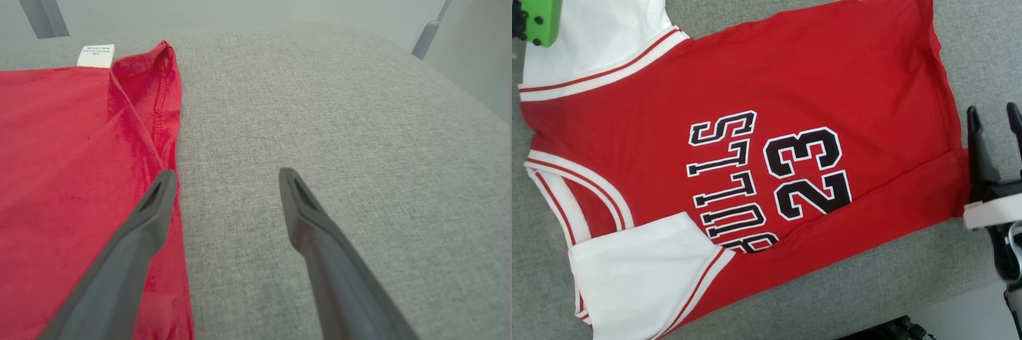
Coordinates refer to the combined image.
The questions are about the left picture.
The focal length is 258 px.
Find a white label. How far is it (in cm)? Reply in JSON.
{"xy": [95, 55], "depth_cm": 21.9}
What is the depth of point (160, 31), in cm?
30.0
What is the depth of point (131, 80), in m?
0.179
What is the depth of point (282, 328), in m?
0.096
